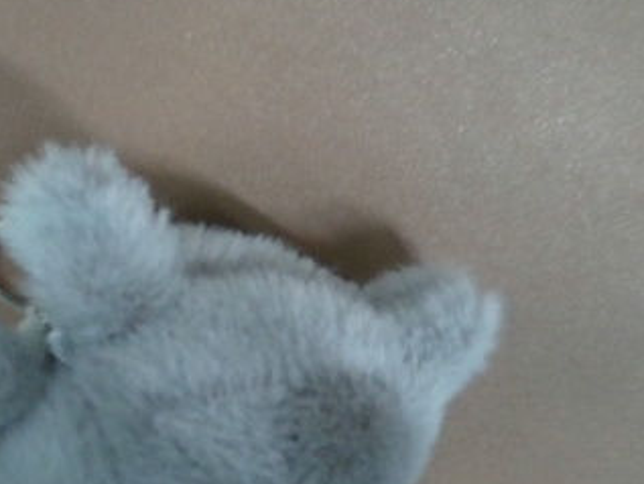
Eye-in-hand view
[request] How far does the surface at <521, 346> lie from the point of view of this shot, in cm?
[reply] Roughly 17.1cm.
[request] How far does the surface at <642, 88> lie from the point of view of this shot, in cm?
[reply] Roughly 15.6cm.
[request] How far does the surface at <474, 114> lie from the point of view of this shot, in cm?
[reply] Roughly 15.2cm.
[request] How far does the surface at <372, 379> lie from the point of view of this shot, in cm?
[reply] Roughly 12.7cm.
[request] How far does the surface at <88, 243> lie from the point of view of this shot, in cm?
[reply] Roughly 11.9cm.
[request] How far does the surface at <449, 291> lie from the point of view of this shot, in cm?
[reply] Roughly 14.4cm.
